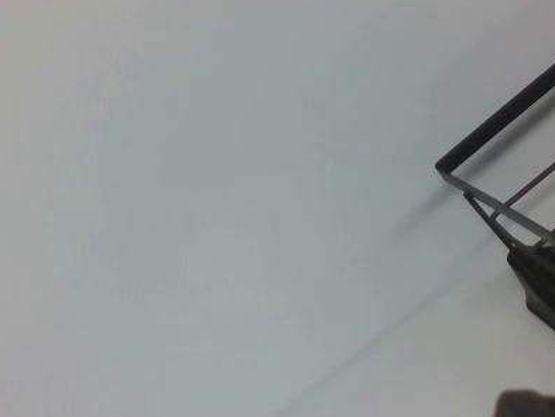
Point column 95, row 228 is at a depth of 20.4in.
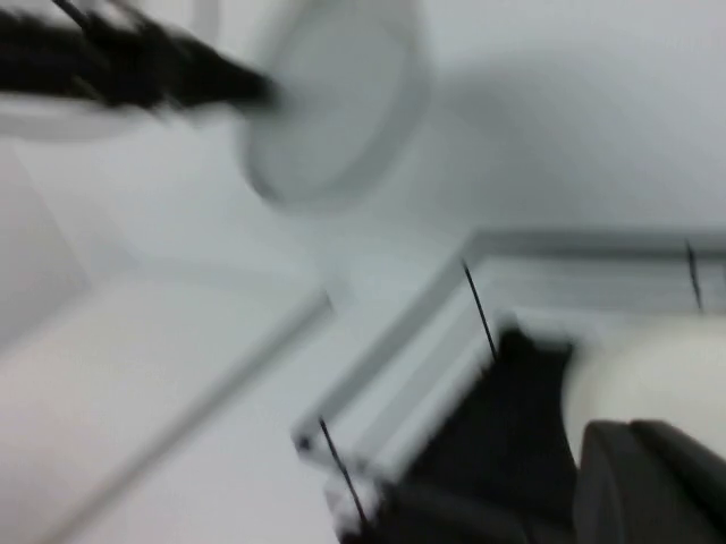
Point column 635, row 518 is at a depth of 3.3in.
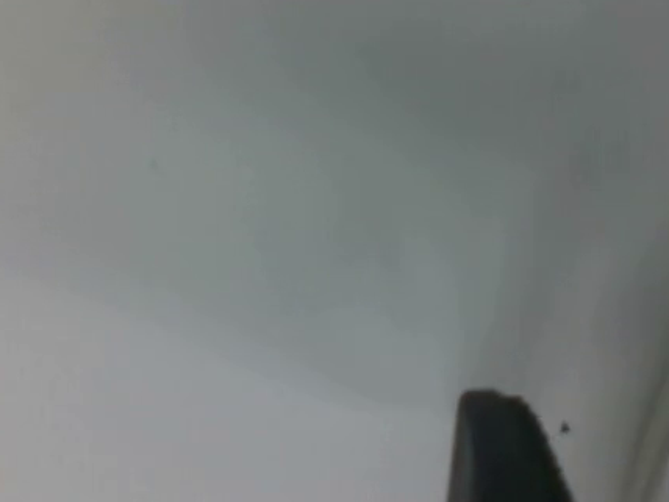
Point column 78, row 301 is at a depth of 4.7in.
